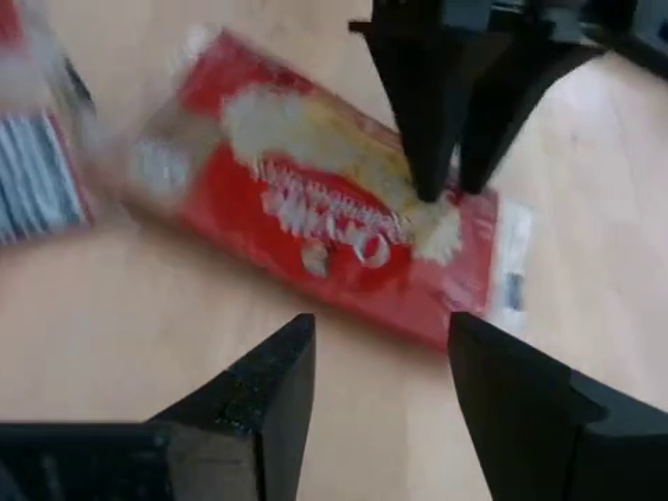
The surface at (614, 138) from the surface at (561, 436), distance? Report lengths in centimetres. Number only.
32.6

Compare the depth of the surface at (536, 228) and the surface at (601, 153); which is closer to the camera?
surface at (536, 228)

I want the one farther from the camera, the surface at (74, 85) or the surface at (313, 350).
surface at (74, 85)

